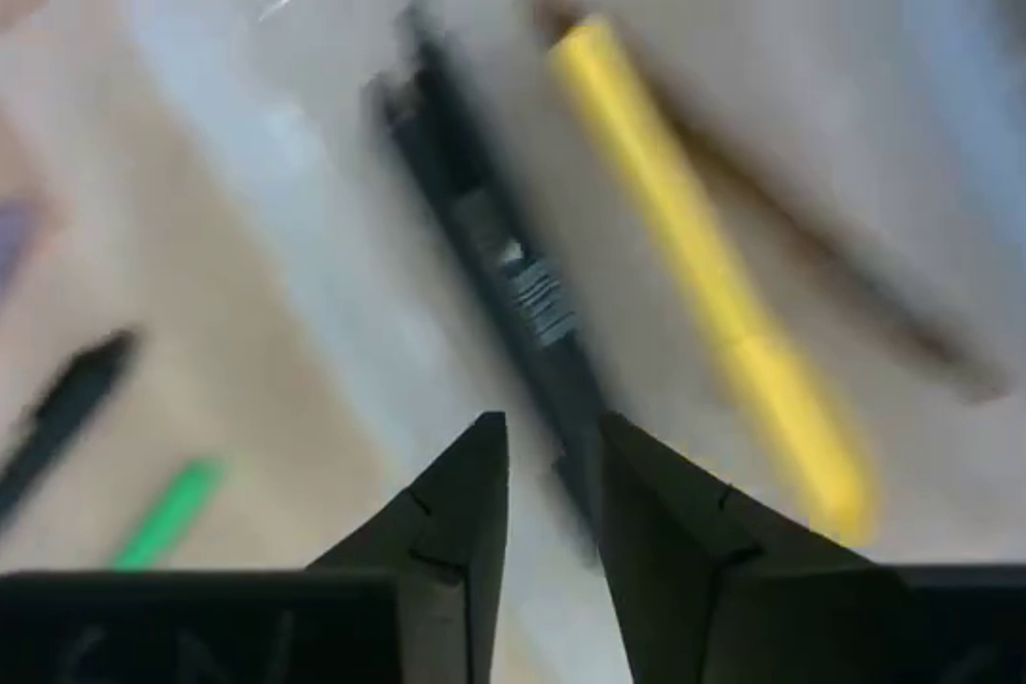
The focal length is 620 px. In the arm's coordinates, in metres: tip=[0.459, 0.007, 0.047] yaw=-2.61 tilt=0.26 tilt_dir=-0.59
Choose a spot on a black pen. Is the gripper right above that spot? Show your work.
Black pen: at (73, 399)
Where the gripper would land: (571, 386)
Offset right in the image ≈ -0.131 m
Offset up in the image ≈ -0.003 m
Image right, in the arm's axes = (cos(yaw), sin(yaw)) = (cos(-2.61), sin(-2.61)) = (-0.862, -0.507)
Image up, in the arm's axes = (-sin(yaw), cos(yaw)) = (0.507, -0.862)
Move = offset right * image right + offset up * image up = -0.131 * (-0.862, -0.507) + (-0.003) * (0.507, -0.862) = (0.111, 0.069) m
New position = tip + move = (0.459, 0.007) + (0.111, 0.069) = (0.570, 0.076) m
Distance to move = sqrt(0.111^2 + 0.069^2) = 0.131 m
Lined up (within 0.02 m)? 0.131 >= 0.02, so no
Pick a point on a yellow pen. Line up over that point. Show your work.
Yellow pen: at (798, 424)
Where the gripper would land: (571, 386)
Offset right in the image ≈ 0.059 m
Offset up in the image ≈ -0.009 m
Image right, in the arm's axes = (cos(yaw), sin(yaw)) = (cos(-2.61), sin(-2.61)) = (-0.862, -0.507)
Image up, in the arm's axes = (-sin(yaw), cos(yaw)) = (0.507, -0.862)
Move = offset right * image right + offset up * image up = 0.059 * (-0.862, -0.507) + (-0.009) * (0.507, -0.862) = (-0.055, -0.022) m
New position = tip + move = (0.459, 0.007) + (-0.055, -0.022) = (0.404, -0.015) m
Distance to move = sqrt((-0.055)^2 + (-0.022)^2) = 0.059 m
Lined up before the move (within 0.02 m)? 0.059 >= 0.02, so no
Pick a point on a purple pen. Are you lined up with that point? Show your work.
Purple pen: at (8, 219)
Where the gripper would land: (571, 386)
Offset right in the image ≈ -0.154 m
Offset up in the image ≈ 0.044 m
Image right, in the arm's axes = (cos(yaw), sin(yaw)) = (cos(-2.61), sin(-2.61)) = (-0.862, -0.507)
Image up, in the arm's axes = (-sin(yaw), cos(yaw)) = (0.507, -0.862)
Move = offset right * image right + offset up * image up = -0.154 * (-0.862, -0.507) + 0.044 * (0.507, -0.862) = (0.155, 0.040) m
New position = tip + move = (0.459, 0.007) + (0.155, 0.040) = (0.614, 0.047) m
Distance to move = sqrt(0.155^2 + 0.040^2) = 0.160 m
Lined up (within 0.02 m)? 0.160 >= 0.02, so no
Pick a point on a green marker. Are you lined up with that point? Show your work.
Green marker: at (170, 519)
Where the gripper would land: (571, 386)
Offset right in the image ≈ -0.108 m
Offset up in the image ≈ -0.037 m
Image right, in the arm's axes = (cos(yaw), sin(yaw)) = (cos(-2.61), sin(-2.61)) = (-0.862, -0.507)
Image up, in the arm's axes = (-sin(yaw), cos(yaw)) = (0.507, -0.862)
Move = offset right * image right + offset up * image up = -0.108 * (-0.862, -0.507) + (-0.037) * (0.507, -0.862) = (0.074, 0.087) m
New position = tip + move = (0.459, 0.007) + (0.074, 0.087) = (0.533, 0.094) m
Distance to move = sqrt(0.074^2 + 0.087^2) = 0.114 m
Lined up (within 0.02 m)? 0.114 >= 0.02, so no
